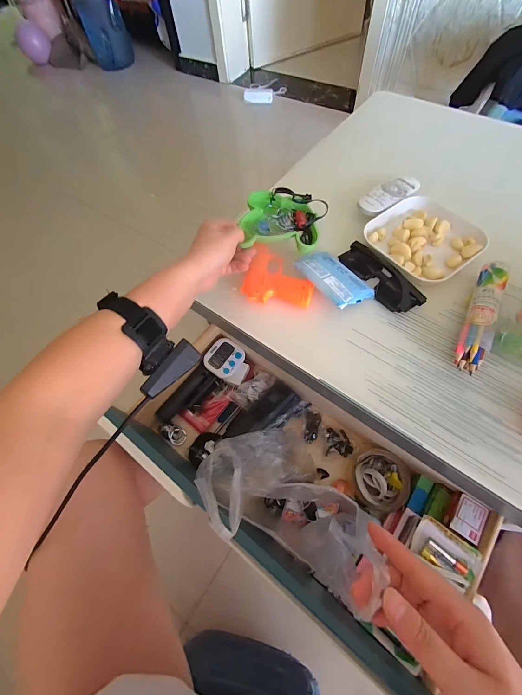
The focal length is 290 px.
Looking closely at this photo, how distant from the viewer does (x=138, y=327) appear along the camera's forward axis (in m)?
0.273

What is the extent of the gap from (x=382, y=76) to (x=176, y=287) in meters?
1.536

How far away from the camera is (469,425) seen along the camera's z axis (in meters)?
0.338

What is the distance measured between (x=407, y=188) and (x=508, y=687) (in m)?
0.571

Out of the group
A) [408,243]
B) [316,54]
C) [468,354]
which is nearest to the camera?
[468,354]

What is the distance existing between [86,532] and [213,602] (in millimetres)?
456

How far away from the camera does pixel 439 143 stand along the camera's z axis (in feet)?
2.075

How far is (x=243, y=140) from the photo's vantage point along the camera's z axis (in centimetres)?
205.6

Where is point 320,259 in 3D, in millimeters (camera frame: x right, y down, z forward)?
(88, -130, 433)

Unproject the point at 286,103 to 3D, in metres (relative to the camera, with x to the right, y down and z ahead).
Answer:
(0.159, -1.507, 1.817)

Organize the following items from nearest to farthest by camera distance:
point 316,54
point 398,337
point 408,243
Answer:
point 398,337
point 408,243
point 316,54

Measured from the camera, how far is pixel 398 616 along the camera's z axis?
0.607 ft

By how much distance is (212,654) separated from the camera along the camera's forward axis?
0.506 m

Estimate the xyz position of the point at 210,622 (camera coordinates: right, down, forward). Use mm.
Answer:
(-107, 587, 627)

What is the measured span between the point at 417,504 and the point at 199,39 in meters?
2.288

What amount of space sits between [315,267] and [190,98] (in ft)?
8.090

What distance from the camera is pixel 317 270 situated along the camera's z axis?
40.1cm

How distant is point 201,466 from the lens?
0.372 metres

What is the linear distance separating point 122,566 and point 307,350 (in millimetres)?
355

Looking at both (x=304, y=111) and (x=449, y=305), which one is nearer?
(x=449, y=305)

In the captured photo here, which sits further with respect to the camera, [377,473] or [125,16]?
[125,16]

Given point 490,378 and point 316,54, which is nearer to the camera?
point 490,378

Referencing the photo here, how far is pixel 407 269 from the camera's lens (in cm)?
42.0
